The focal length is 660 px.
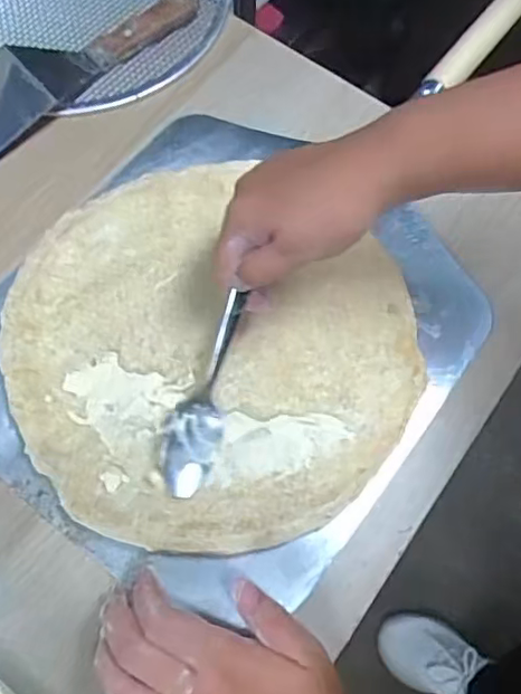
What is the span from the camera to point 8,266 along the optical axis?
48.7cm

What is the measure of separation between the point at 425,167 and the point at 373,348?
15.5 centimetres

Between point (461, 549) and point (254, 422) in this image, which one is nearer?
point (254, 422)

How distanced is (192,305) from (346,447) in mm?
145

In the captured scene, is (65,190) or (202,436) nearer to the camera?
(202,436)

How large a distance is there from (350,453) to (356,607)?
0.311 ft

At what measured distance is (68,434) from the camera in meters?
0.439

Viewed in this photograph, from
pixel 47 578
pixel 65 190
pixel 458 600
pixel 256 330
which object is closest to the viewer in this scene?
pixel 47 578

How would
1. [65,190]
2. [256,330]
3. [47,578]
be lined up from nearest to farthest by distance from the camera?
1. [47,578]
2. [256,330]
3. [65,190]

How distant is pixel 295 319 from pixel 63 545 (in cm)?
21.2

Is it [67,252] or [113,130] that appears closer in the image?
[67,252]

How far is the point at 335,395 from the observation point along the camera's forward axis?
45.2 cm

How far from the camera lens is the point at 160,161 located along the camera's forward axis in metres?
0.524

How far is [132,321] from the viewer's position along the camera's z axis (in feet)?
1.525

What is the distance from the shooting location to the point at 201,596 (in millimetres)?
411

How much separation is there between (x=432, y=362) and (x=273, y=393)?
0.376ft

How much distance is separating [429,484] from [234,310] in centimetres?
17.6

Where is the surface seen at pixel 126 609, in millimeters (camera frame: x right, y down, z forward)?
(-73, 143, 367)

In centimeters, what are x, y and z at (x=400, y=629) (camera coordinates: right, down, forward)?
(22.3, 45.0, 106.1)

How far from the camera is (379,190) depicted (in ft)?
1.140

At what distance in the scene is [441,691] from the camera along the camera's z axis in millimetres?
1010

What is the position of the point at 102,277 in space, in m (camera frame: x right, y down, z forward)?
(-0.114, -0.050, 0.480)

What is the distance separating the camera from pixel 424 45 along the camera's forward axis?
1.446 m
